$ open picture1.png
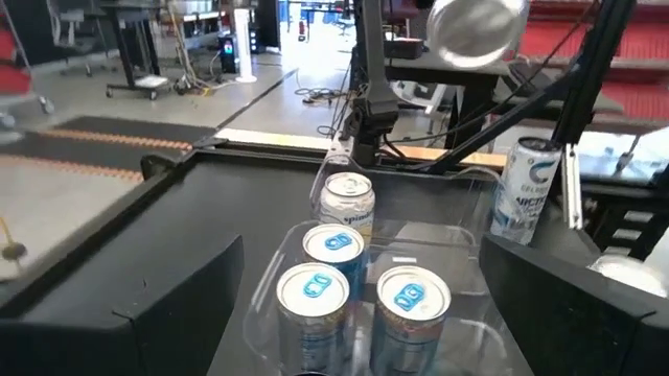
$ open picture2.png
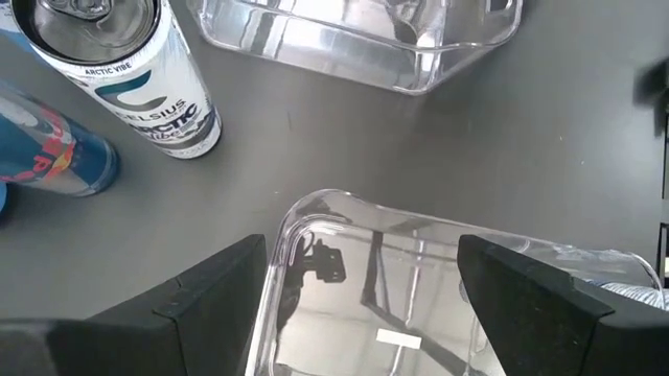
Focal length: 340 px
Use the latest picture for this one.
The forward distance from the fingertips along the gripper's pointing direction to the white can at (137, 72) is 6.0 cm.
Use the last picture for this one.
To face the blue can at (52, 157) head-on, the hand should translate 18.2 cm left and 0.6 cm up.
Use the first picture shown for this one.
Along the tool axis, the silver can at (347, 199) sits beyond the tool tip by 26.7 cm.
